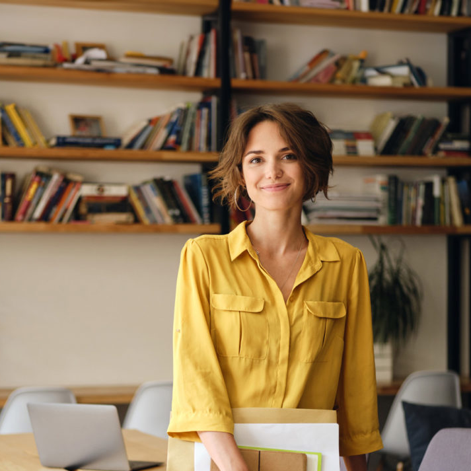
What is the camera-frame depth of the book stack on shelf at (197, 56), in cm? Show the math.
Edges: (211, 28), (211, 77)
Physical span across the line of sight ≈ 24.9 cm
Span in the image = 77 - 28 = 49 px
Focal length ≈ 850 px
Depth = focal length * physical span / span in the image = 850 * 24.9 / 49 = 431.9 cm
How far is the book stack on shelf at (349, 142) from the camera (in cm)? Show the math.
Edges: (332, 142), (374, 143)
Physical span across the line of sight ≈ 22.7 cm
Span in the image = sqrt((374 - 332)^2 + (143 - 142)^2) = 42 px
Depth = focal length * physical span / span in the image = 850 * 22.7 / 42 = 459.4 cm
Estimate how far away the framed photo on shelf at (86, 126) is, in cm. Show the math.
Edges: (69, 124), (103, 126)
Physical span across the line of sight ≈ 17.1 cm
Span in the image = sqrt((103 - 69)^2 + (126 - 124)^2) = 34 px
Depth = focal length * physical span / span in the image = 850 * 17.1 / 34 = 427.5 cm
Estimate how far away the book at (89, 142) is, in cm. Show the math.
Edges: (49, 140), (121, 142)
Physical span across the line of sight ≈ 35.1 cm
Span in the image = sqrt((121 - 49)^2 + (142 - 140)^2) = 72 px
Depth = focal length * physical span / span in the image = 850 * 35.1 / 72 = 414.4 cm
